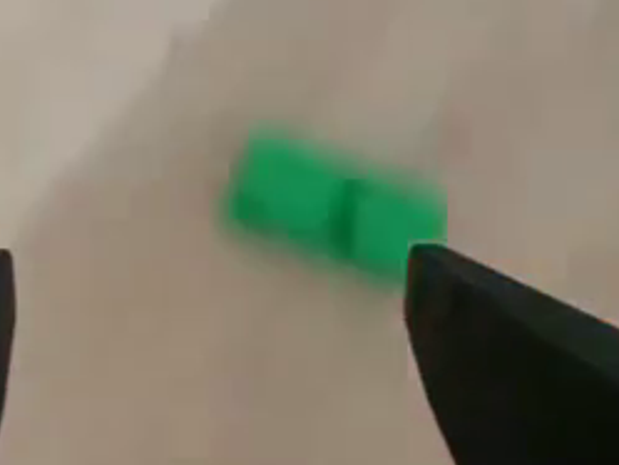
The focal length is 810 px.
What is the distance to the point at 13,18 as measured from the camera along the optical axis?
0.249 meters

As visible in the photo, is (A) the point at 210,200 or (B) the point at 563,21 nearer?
(A) the point at 210,200

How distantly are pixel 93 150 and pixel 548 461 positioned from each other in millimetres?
201

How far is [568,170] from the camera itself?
29.1 centimetres

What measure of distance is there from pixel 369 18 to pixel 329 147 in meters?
0.046

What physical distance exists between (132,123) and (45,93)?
31 millimetres

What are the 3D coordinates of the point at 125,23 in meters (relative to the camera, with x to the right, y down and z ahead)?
(-0.061, -0.069, 0.257)

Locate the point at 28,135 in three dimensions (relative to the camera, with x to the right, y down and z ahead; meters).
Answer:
(-0.092, -0.031, 0.251)

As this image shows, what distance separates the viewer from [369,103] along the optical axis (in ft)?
0.905

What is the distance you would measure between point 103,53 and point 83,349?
0.097 meters

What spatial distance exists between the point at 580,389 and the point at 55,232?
0.206 m

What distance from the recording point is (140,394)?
262mm

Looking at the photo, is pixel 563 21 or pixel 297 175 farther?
pixel 563 21

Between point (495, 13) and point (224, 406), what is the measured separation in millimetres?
159

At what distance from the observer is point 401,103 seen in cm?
27.8

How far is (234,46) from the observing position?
26.6cm

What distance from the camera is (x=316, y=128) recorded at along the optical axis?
0.272 metres

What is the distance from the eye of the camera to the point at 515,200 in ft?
0.942

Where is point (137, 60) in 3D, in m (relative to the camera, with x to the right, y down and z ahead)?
(-0.057, -0.057, 0.259)

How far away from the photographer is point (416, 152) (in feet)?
0.918

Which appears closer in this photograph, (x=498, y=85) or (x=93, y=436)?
(x=93, y=436)
